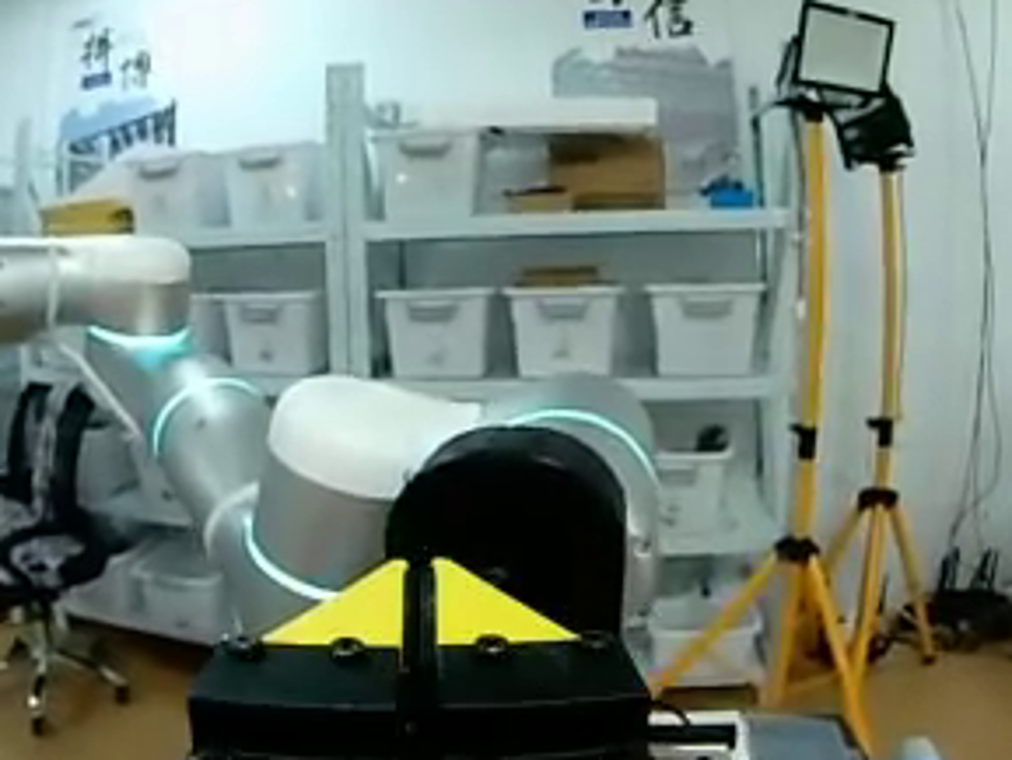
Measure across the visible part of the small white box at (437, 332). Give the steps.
True size ≈ 25.1 cm
Edges: (390, 332), (488, 332)
Apparent size = 488 - 390 = 98 px
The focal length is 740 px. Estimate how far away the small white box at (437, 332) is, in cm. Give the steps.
Distance = focal length · true size / apparent size = 740 · 25.1 / 98 = 189.5 cm
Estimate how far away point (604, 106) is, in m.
1.849
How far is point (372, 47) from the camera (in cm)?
243.0
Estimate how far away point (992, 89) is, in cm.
192.9
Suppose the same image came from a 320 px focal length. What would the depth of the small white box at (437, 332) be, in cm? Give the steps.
Distance = focal length · true size / apparent size = 320 · 25.1 / 98 = 82.0 cm
